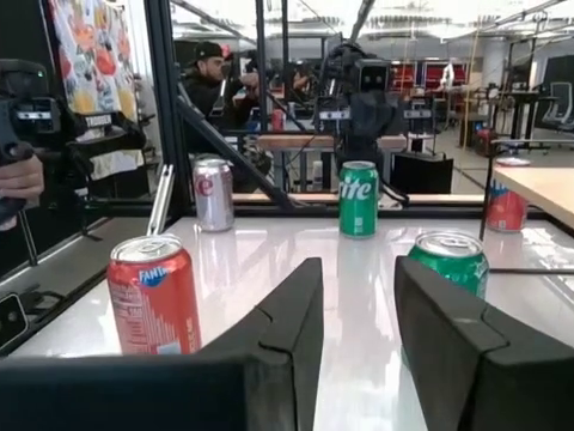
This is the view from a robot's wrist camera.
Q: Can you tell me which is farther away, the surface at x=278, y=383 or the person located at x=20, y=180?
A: the person located at x=20, y=180
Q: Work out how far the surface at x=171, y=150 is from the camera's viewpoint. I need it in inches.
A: 30.2 inches
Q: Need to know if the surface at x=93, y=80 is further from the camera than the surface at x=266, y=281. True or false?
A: true
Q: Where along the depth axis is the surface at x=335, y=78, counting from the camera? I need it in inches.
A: 22.9 inches
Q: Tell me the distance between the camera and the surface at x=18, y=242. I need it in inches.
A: 99.0 inches
